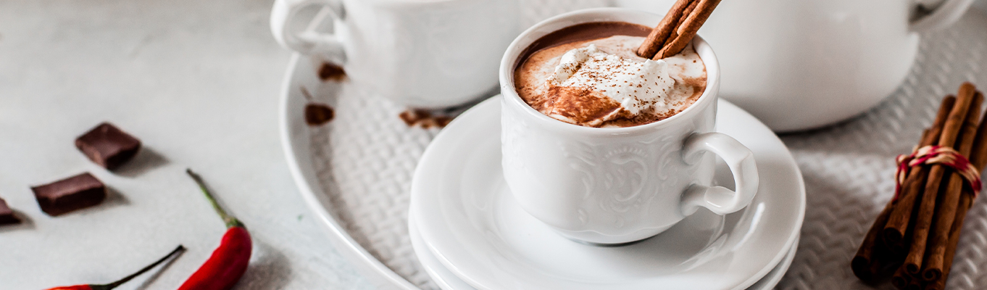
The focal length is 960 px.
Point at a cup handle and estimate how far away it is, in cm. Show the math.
Location: (736, 166)
Opposite edges: (717, 133), (722, 214)
Apparent size = sqrt((722 - 717)^2 + (214 - 133)^2) = 81 px
True size ≈ 2.9 cm
Depth = focal length * true size / apparent size = 960 * 2.9 / 81 = 34.4 cm
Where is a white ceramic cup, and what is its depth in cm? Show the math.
Location: (617, 158)
Opposite edges: (502, 132), (757, 183)
Apparent size = sqrt((757 - 502)^2 + (183 - 132)^2) = 260 px
True size ≈ 9.6 cm
Depth = focal length * true size / apparent size = 960 * 9.6 / 260 = 35.4 cm
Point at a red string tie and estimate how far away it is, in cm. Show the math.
Location: (937, 159)
Opposite edges: (898, 164), (979, 171)
Apparent size = sqrt((979 - 898)^2 + (171 - 164)^2) = 81 px
True size ≈ 3.6 cm
Depth = focal length * true size / apparent size = 960 * 3.6 / 81 = 42.7 cm
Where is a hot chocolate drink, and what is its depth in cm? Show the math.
Location: (605, 77)
Opposite edges: (514, 71), (704, 83)
Apparent size = sqrt((704 - 514)^2 + (83 - 71)^2) = 190 px
True size ≈ 7.1 cm
Depth = focal length * true size / apparent size = 960 * 7.1 / 190 = 35.9 cm
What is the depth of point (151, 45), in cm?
61.3
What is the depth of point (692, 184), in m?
0.366
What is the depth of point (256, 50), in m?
0.599
